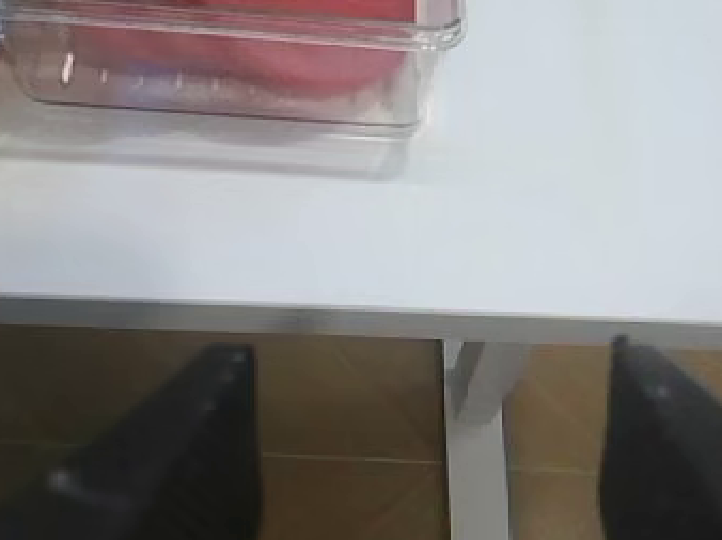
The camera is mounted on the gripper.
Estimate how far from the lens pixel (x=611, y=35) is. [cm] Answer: About 35.9cm from the camera.
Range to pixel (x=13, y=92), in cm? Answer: It's 32.1cm away.
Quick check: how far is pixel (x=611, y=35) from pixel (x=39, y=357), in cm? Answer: Looks like 91.9cm.
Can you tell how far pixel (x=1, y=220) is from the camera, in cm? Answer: It's roughly 30.0cm from the lens.
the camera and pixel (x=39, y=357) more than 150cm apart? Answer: No
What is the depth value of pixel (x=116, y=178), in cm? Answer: 31.0cm or so.
